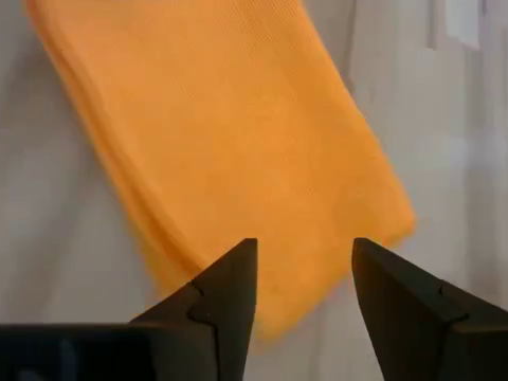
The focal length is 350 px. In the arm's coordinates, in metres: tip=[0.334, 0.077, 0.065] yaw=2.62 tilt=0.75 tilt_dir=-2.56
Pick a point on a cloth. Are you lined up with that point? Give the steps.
Cloth: pixel (229, 138)
Going straight down, the gripper lands at: (239, 269)
Offset right in the picture ~ -0.014 m
Offset up in the picture ~ 0.063 m
Picture right, in the arm's axes = (cos(yaw), sin(yaw)) = (cos(2.62), sin(2.62)) = (-0.867, 0.498)
Picture up, in the arm's axes = (-sin(yaw), cos(yaw)) = (-0.498, -0.867)
Move = offset right * picture right + offset up * picture up = -0.014 * (-0.867, 0.498) + 0.063 * (-0.498, -0.867) = (-0.019, -0.062) m
Target = tip + move = (0.334, 0.077) + (-0.019, -0.062) = (0.315, 0.015) m
Distance to move = sqrt((-0.019)**2 + (-0.062)**2) = 0.065 m
Lined up (within 0.02 m)? 0.065 >= 0.02, so no
